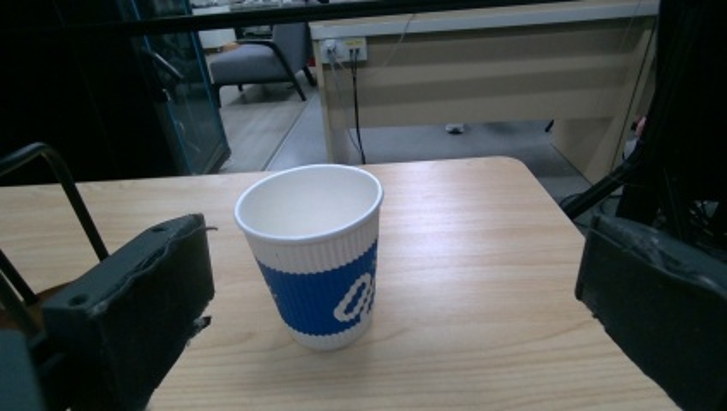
The true length of the cup, not its pixel size, is 10.7 centimetres.
